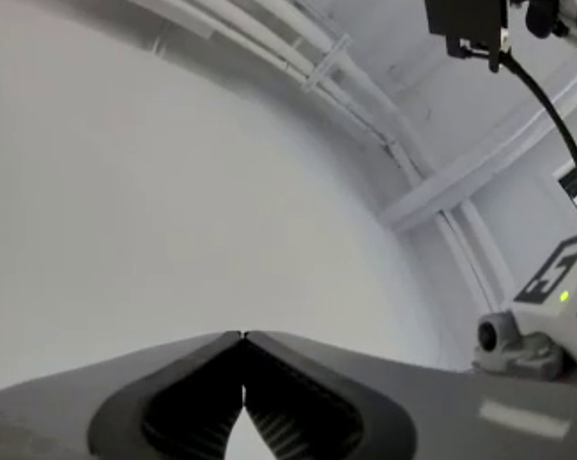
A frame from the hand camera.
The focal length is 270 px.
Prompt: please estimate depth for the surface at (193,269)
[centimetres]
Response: Around 72.0 cm.

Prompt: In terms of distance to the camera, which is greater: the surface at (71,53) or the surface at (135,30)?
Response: The surface at (135,30).

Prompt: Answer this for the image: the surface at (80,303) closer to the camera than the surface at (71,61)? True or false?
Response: True.

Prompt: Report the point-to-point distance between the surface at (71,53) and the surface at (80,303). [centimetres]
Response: Around 90.9 cm.

